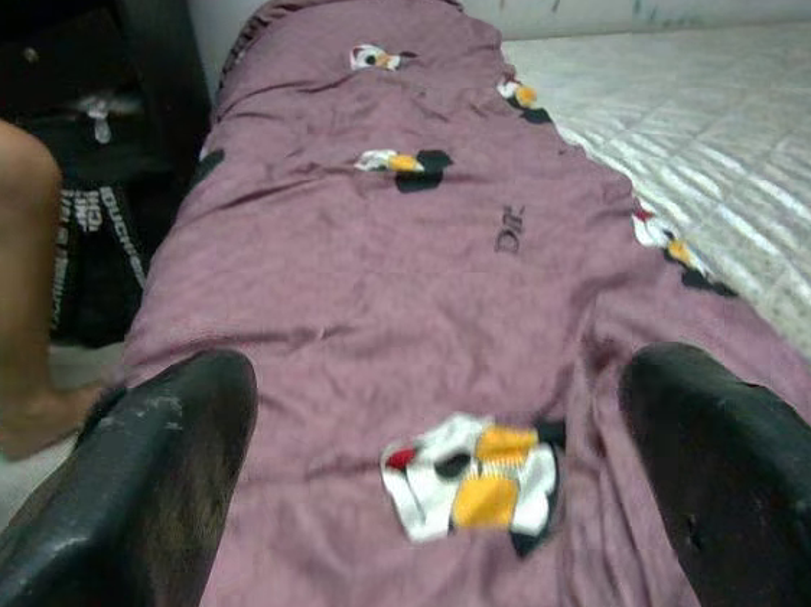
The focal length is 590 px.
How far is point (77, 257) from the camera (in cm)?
102.9
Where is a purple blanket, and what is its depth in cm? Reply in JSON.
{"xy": [469, 273], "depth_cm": 51.2}
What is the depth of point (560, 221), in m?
0.58
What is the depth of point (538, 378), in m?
0.40
